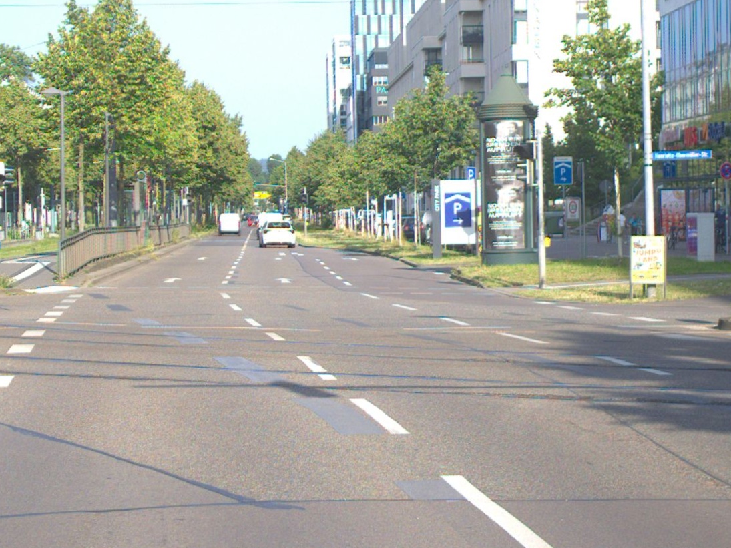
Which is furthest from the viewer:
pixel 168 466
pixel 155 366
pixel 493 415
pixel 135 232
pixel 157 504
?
pixel 135 232

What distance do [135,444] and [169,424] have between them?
1.21 meters

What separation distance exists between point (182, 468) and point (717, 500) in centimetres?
323

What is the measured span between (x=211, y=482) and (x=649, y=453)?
2.93m

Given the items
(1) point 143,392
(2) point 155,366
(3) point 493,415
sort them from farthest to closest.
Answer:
(2) point 155,366
(1) point 143,392
(3) point 493,415

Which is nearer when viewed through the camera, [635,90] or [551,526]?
[551,526]

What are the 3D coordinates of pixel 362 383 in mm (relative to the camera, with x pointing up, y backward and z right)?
(-931, -19617, -26)

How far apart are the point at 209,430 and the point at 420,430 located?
1.44m

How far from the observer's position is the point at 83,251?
176ft

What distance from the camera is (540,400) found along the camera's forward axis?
1795cm

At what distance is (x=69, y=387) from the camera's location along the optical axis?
19362 mm

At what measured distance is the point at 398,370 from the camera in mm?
21372

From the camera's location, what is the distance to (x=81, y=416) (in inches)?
650

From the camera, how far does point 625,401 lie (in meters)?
17.9

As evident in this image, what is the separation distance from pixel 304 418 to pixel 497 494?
13.6ft

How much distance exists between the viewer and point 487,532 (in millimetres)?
10720

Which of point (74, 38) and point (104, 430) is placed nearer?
point (104, 430)

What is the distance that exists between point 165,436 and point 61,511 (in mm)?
3620

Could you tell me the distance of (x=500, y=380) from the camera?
66.2 ft

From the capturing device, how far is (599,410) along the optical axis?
56.2 ft

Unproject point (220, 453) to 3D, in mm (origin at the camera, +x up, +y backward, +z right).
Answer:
(-1099, -14089, -893)

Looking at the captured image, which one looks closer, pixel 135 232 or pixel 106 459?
pixel 106 459

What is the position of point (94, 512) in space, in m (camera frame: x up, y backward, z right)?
(-1.20, -11.52, -1.37)
